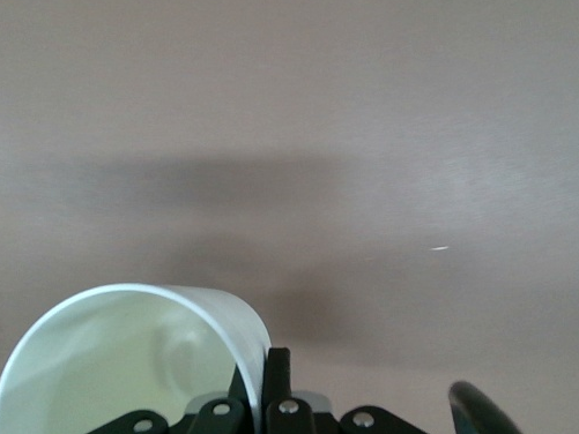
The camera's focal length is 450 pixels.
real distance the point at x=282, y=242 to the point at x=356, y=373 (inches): 3.4
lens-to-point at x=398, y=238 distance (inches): 9.8
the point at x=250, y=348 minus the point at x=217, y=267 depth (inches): -4.5
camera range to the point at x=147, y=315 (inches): 7.6
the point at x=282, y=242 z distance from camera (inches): 10.1
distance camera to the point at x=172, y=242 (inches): 10.5
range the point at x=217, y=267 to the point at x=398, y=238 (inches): 4.1
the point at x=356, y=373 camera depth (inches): 10.1
